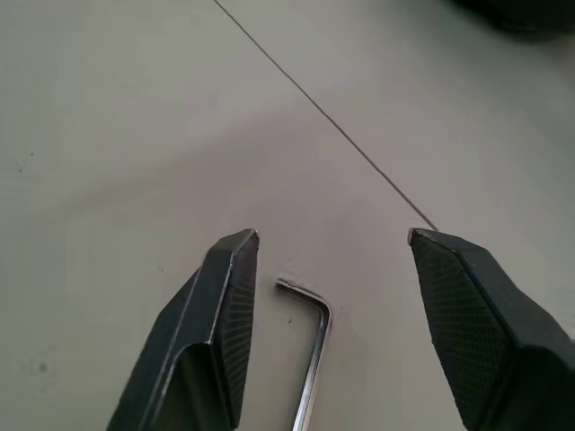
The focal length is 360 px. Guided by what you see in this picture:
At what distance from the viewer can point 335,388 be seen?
0.408 feet

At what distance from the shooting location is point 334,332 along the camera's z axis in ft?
0.442

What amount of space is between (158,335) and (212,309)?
0.033 feet

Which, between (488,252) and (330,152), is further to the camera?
(330,152)

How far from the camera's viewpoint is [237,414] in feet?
0.232

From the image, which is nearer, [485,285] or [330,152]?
[485,285]

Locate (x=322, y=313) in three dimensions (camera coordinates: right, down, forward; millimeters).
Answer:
(15, 39, 138)

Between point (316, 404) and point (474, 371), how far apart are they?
0.070 m

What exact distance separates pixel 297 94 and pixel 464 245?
0.146 m

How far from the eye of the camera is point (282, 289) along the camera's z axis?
141mm

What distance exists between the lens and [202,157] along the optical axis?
163 millimetres

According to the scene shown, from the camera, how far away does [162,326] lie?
6.2 cm

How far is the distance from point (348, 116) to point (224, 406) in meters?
0.171

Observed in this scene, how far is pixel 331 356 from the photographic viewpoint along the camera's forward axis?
13.0cm

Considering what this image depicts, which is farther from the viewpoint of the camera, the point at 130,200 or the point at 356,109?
the point at 356,109

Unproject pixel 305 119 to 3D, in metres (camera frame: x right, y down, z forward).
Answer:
(0.011, -0.052, 0.192)

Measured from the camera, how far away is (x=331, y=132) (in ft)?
0.632
